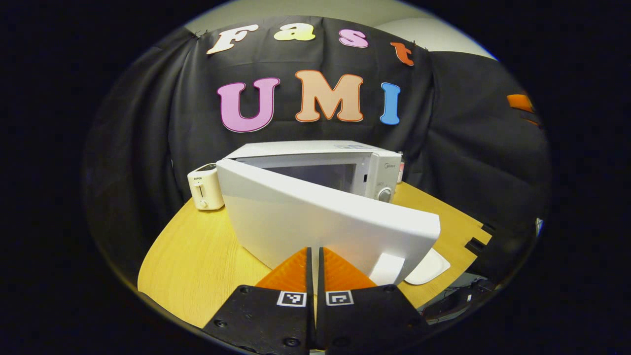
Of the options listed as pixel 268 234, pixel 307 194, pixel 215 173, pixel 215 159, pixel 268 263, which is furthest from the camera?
pixel 215 159

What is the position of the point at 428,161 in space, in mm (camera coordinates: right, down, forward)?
(835, -159, 939)

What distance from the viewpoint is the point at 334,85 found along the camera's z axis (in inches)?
25.71

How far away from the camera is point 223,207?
524mm

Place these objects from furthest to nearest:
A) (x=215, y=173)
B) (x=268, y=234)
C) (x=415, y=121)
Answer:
(x=415, y=121) > (x=215, y=173) > (x=268, y=234)

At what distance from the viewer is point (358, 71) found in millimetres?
637

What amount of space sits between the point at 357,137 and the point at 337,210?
765 mm

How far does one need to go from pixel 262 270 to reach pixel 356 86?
3.076 ft

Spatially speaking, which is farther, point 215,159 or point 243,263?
point 215,159

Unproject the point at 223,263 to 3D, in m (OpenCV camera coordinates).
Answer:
(-0.215, 0.220, 0.276)

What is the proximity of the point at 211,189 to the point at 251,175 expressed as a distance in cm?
41.5

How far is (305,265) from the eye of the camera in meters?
0.108

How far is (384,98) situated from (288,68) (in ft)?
1.836

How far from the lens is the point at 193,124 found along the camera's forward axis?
0.575 metres

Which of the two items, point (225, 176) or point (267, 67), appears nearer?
point (225, 176)

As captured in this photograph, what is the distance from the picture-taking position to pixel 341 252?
0.137 m

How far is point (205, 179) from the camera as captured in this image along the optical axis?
0.451 m

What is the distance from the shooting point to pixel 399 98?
75.0cm

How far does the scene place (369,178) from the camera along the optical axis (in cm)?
36.2

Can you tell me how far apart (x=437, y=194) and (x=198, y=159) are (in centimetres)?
156.3

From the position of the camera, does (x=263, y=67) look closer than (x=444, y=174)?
Yes

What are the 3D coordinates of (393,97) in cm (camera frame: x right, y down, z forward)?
(46.6, -55.9, 73.6)

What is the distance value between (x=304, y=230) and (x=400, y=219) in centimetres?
9.5
